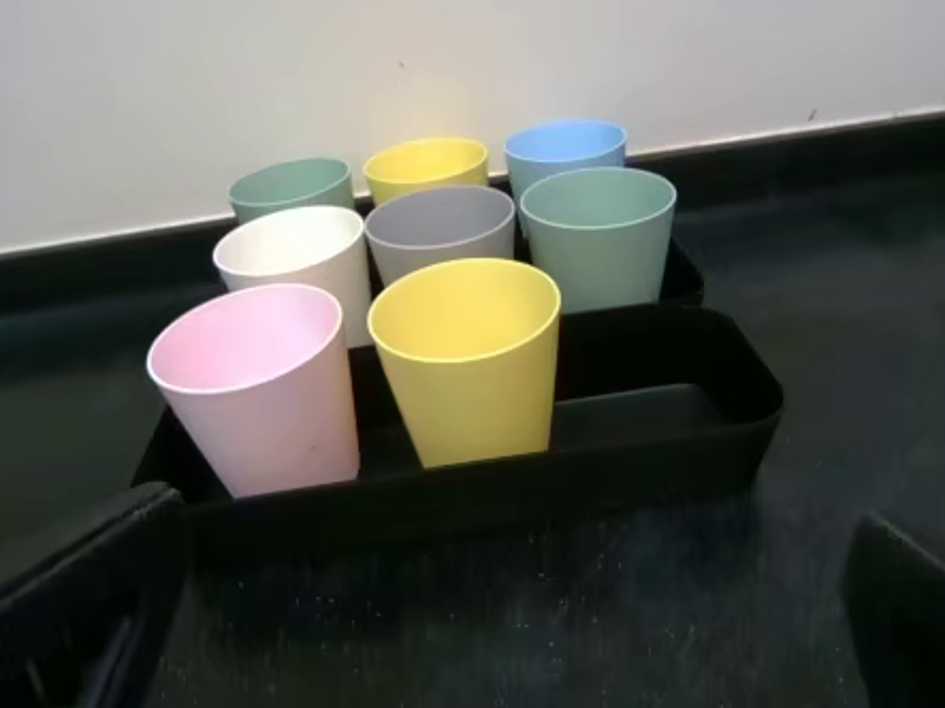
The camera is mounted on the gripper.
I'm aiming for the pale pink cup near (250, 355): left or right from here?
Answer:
left
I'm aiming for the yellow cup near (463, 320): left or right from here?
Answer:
left
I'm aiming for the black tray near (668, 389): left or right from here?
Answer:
right
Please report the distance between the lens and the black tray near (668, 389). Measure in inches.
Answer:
13.2
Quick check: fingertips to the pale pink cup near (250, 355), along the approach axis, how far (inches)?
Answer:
7.2
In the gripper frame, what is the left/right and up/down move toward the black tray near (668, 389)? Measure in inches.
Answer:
right by 3.0; down by 4.1
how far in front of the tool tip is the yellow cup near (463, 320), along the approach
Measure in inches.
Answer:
7.6
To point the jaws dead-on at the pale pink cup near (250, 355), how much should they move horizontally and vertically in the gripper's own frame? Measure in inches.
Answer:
left by 4.4; down by 2.7
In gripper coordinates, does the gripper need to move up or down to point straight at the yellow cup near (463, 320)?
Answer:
down
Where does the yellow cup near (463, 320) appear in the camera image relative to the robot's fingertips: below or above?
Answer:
above
